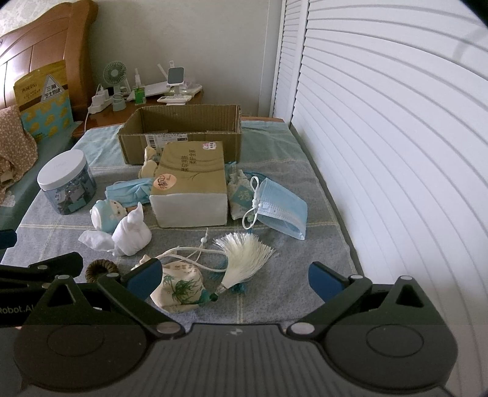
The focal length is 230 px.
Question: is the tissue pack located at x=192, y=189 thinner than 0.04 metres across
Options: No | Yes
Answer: No

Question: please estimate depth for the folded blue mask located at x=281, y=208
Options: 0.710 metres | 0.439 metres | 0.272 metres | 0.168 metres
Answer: 0.272 metres

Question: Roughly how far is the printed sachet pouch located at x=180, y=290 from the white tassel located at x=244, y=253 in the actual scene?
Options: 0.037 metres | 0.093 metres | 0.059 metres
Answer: 0.093 metres

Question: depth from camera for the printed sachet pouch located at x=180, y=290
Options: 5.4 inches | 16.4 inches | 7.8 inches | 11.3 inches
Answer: 7.8 inches

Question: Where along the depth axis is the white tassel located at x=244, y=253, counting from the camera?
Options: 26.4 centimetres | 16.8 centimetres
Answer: 26.4 centimetres

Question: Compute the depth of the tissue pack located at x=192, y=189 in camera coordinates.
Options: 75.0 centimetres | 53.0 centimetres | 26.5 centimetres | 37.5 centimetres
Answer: 26.5 centimetres

